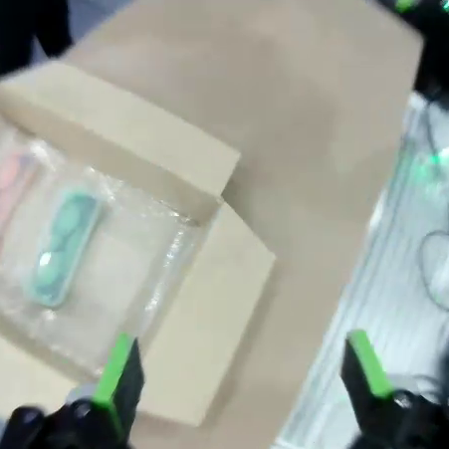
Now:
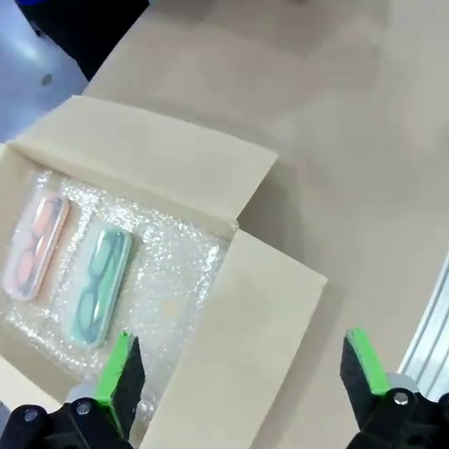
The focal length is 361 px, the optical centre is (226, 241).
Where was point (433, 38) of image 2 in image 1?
[364, 91]
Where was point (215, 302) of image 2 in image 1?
[204, 258]
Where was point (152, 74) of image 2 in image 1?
[136, 64]
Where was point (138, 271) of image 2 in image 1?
[105, 236]
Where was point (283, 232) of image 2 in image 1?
hidden
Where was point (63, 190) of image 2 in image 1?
[31, 150]
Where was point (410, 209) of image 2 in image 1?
[334, 216]
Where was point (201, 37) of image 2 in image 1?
[182, 44]
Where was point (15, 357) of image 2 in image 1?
out of view
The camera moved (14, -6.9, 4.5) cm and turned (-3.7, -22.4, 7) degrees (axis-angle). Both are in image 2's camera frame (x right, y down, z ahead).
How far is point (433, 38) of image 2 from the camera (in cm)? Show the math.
Same point in image 1: (364, 91)
Lens distortion: too large to triangulate
Depth by eye ~ 45.4 cm
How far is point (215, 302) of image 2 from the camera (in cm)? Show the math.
Same point in image 1: (204, 258)
Lens distortion: small
Corrected for the turn = (204, 258) rotated by (3.7, 22.4, -7) degrees = (350, 228)
Disparity in x = 350 - 215 = 135 px
Pixels from centre = 350 - 226 = 124 px
Depth = (focal length * move right - pixels from centre * move ahead) / disparity = (361 * 14 - 124 * 4.5) / 135 = (5054 - 558) / 135 = 4496 / 135 = 33.3 cm
